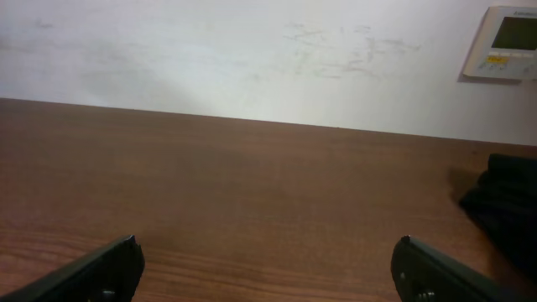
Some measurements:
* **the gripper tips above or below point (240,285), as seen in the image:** above
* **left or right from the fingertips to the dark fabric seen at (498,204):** right
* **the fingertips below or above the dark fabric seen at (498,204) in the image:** below
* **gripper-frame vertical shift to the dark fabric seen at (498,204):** 14.1cm down
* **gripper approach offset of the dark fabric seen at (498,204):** 22.4cm
